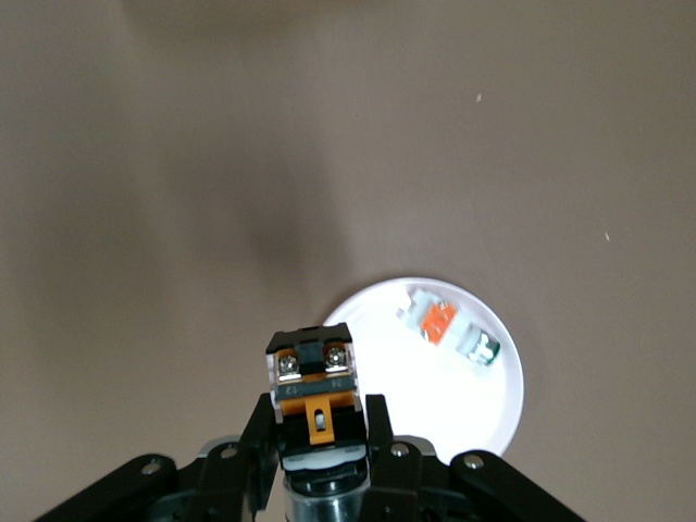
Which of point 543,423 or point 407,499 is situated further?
point 543,423

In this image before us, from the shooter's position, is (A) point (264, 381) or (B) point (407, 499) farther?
(A) point (264, 381)

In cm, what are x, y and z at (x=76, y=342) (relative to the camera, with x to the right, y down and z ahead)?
(-24.2, 7.0, 36.8)

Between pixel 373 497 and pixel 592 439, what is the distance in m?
0.366

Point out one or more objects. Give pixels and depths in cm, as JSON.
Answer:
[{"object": "plate", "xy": [434, 401], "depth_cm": 36.6}, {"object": "switch", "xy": [313, 382], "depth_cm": 13.6}]

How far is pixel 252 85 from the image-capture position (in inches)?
14.48

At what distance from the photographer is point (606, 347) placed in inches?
14.54

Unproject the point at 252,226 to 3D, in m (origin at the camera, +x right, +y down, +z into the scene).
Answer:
(-0.085, -0.031, 0.368)

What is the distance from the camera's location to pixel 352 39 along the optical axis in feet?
1.207

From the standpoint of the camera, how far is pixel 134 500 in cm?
9.7

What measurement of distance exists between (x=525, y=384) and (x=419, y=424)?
0.101 meters

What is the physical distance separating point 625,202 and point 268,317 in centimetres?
33.1

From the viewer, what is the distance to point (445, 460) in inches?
14.27

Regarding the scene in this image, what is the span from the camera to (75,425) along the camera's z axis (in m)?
0.368

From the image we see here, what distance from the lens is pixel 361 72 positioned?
0.368 m

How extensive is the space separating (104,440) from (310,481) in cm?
32.2

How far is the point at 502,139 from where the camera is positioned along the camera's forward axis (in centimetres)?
36.9
